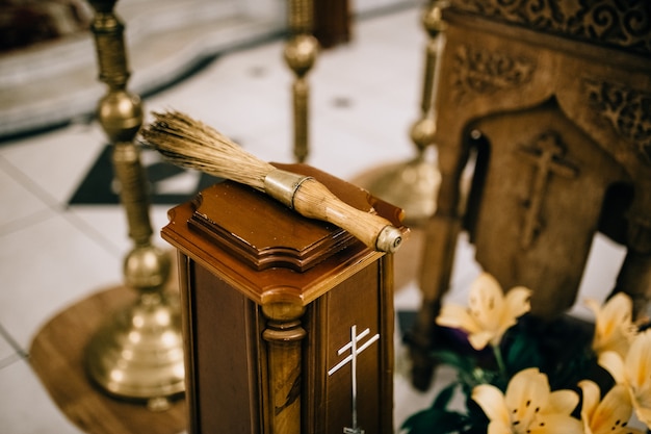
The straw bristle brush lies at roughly 109cm from the camera.
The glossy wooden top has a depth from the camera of 104cm.
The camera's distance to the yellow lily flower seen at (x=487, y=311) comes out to 125cm.
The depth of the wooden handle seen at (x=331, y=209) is 104cm.
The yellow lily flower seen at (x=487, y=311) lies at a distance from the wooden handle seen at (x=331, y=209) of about 33cm.
